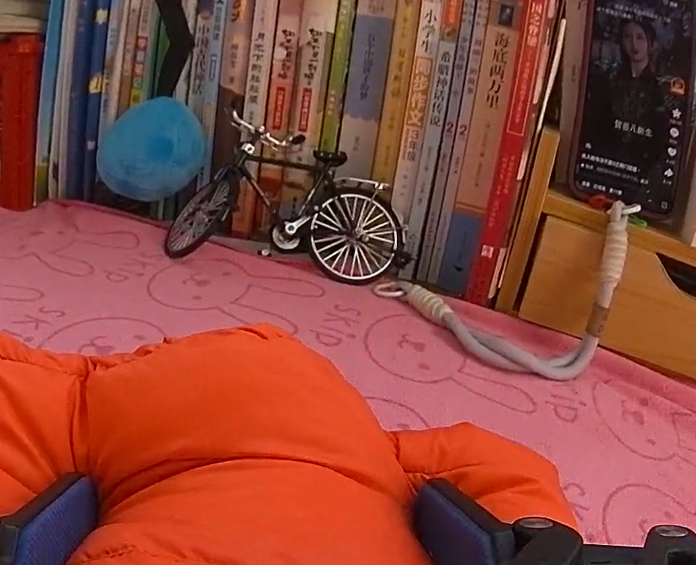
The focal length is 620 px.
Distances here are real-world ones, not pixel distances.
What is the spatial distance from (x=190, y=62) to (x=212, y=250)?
0.443 feet

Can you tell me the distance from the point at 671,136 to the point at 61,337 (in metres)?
0.382

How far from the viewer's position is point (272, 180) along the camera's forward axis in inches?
17.06

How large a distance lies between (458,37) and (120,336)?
0.284 meters

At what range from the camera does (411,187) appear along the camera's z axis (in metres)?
0.433

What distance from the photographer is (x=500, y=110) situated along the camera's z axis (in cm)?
39.4

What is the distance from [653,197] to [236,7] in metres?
0.308

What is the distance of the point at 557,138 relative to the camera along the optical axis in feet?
1.180

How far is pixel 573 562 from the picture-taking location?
81mm

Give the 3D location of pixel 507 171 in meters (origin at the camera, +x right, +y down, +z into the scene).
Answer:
(0.099, -0.069, 0.374)

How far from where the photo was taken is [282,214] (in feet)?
1.428

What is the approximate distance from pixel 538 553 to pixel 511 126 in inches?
12.59

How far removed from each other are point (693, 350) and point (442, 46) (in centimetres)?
25.4

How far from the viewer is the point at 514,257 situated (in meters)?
0.392

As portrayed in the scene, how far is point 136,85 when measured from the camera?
427 millimetres

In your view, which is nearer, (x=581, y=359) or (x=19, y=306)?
(x=19, y=306)

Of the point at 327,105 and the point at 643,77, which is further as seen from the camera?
the point at 327,105

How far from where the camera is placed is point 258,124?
1.429ft

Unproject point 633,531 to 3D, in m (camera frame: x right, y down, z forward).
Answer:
(0.126, 0.101, 0.232)

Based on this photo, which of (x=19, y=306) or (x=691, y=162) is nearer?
(x=19, y=306)

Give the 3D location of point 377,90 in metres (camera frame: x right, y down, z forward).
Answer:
(0.023, -0.136, 0.427)

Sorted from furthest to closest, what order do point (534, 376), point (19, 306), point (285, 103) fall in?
point (285, 103) → point (534, 376) → point (19, 306)

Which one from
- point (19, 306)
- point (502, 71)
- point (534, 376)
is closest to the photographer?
point (19, 306)
